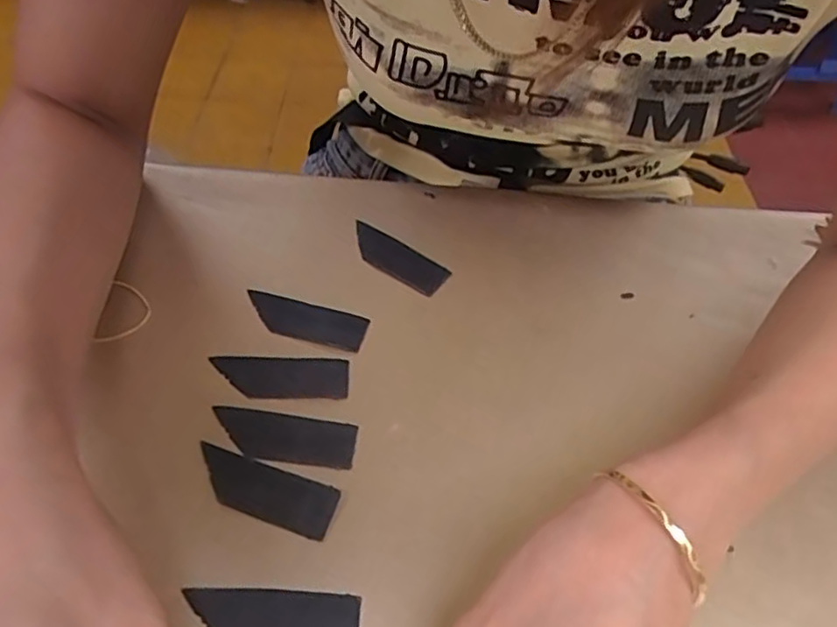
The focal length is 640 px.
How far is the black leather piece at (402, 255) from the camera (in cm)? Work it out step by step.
Edges: (355, 225), (449, 277)
True span ≈ 6.0 cm
Span in the image = √((449 − 355)² + (277 − 225)²) = 107 px
Depth = focal length × true span / span in the image = 640 × 6.0 / 107 = 35.9 cm
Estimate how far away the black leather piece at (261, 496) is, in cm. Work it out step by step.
Edges: (201, 451), (339, 500)
True span ≈ 6.2 cm
Span in the image = √((339 − 201)² + (500 − 451)²) = 146 px
Depth = focal length × true span / span in the image = 640 × 6.2 / 146 = 27.2 cm
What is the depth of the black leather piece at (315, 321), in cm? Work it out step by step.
Edges: (250, 299), (367, 329)
True span ≈ 6.2 cm
Span in the image = √((367 − 250)² + (329 − 299)²) = 121 px
Depth = focal length × true span / span in the image = 640 × 6.2 / 121 = 32.8 cm
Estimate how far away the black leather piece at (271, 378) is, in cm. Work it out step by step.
Edges: (209, 362), (348, 365)
True span ≈ 6.7 cm
Span in the image = √((348 − 209)² + (365 − 362)²) = 139 px
Depth = focal length × true span / span in the image = 640 × 6.7 / 139 = 30.8 cm
